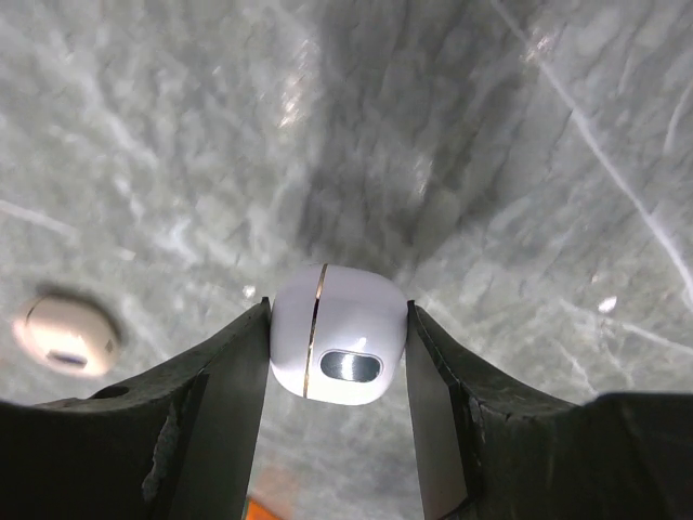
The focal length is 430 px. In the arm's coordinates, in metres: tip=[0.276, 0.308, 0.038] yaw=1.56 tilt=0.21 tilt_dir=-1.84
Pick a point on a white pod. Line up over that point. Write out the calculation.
White pod: at (338, 338)
Going straight down, the gripper lands at: (339, 310)
Gap right in the image: about 0.005 m
Gap up in the image: about 0.015 m (as if seen from straight overhead; perspective puts the point's pixel below the landing spot)
Image right, in the arm's axes = (cos(yaw), sin(yaw)) = (cos(1.56), sin(1.56)) = (0.011, 1.000)
Image up, in the arm's axes = (-sin(yaw), cos(yaw)) = (-1.000, 0.011)
Move = gap right * image right + gap up * image up = 0.005 * (0.011, 1.000) + 0.015 * (-1.000, 0.011) = (-0.015, 0.005) m
Target = tip + move = (0.276, 0.308) + (-0.015, 0.005) = (0.261, 0.313) m
Length of the move = sqrt((-0.015)^2 + 0.005^2) = 0.016 m
Lined up before the move (within 0.02 m)? 0.016 < 0.02, so yes
